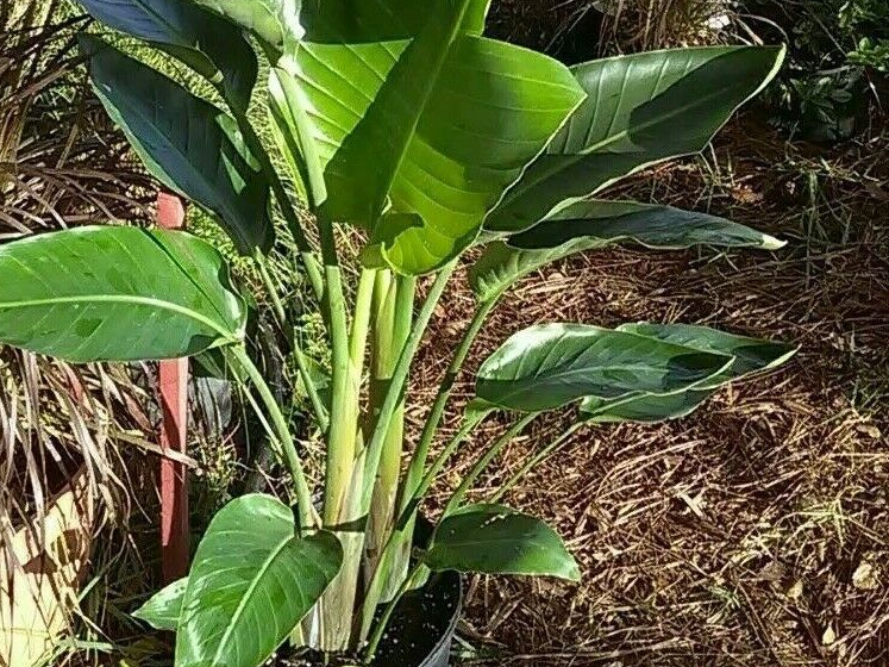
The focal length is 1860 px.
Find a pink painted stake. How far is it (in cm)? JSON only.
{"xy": [171, 434], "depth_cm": 256.8}
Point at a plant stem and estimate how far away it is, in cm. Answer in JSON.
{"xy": [324, 235], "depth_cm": 213.0}
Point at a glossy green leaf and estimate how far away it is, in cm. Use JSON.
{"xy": [427, 38], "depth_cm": 187.6}
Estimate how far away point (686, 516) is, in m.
3.127
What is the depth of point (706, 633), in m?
2.902
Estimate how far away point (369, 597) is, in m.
2.426
